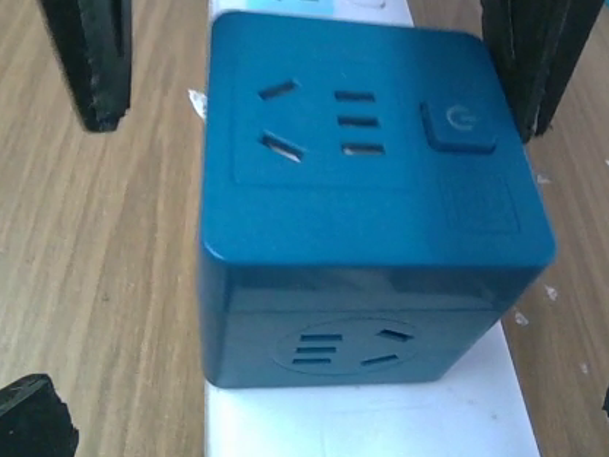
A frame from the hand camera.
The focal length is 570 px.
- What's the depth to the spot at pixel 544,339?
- 0.187 m
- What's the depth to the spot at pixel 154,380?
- 0.161 m
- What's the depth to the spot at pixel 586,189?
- 0.228 m
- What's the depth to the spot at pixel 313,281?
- 0.090 m
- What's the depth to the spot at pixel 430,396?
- 0.138 m
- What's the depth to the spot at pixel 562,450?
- 0.168 m
